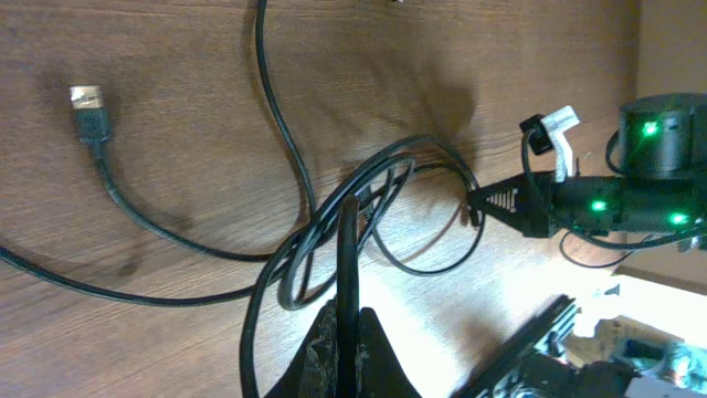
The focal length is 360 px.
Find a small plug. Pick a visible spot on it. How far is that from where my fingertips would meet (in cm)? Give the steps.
Where the fingertips would meet: at (351, 326), depth ≈ 9.5 cm
Small plug: at (86, 97), depth ≈ 21.3 cm
Ahead = object depth - fingertip depth = 21.3 - 9.5 = 11.8 cm
Right of the fingertips ≈ -16.0 cm
Down from the fingertips ≈ -9.5 cm
Distance = √(ahead² + right² + down²) = √(11.8² + (-16.0)² + (-9.5)²) = 22.0 cm
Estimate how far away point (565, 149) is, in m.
0.372
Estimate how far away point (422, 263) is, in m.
0.417
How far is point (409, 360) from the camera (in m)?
0.424
